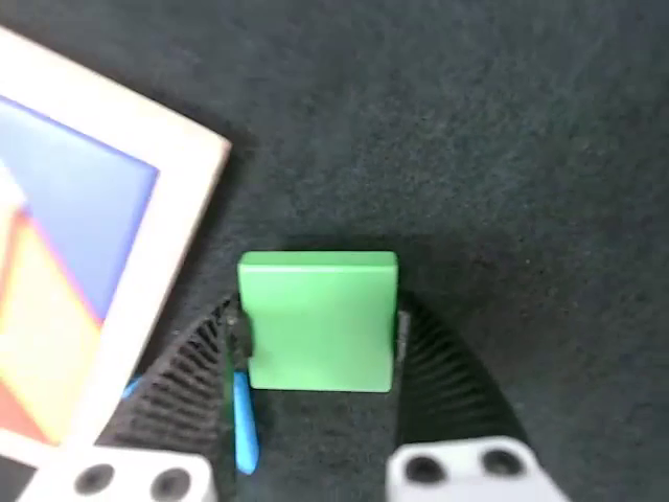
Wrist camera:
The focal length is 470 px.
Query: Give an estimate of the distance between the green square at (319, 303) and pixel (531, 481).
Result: Around 2.3 inches.
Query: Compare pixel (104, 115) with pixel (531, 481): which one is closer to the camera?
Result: Pixel (531, 481).
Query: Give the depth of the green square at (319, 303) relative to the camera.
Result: Around 4.5 inches.
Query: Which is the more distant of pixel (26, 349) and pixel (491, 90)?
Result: Pixel (26, 349).
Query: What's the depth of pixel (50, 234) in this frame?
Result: Around 4.6 inches.
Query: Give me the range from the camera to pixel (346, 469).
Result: Around 6.3 inches.
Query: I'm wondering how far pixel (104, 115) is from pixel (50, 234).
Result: Around 1.3 inches.
